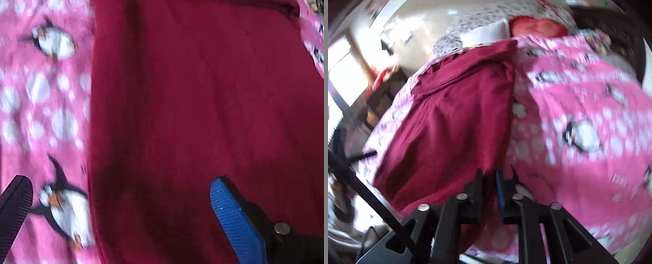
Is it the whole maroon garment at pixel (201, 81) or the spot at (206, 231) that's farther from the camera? whole maroon garment at pixel (201, 81)
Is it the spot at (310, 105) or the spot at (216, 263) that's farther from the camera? spot at (310, 105)
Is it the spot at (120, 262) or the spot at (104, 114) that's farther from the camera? spot at (104, 114)
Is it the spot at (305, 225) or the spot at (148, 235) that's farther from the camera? spot at (305, 225)
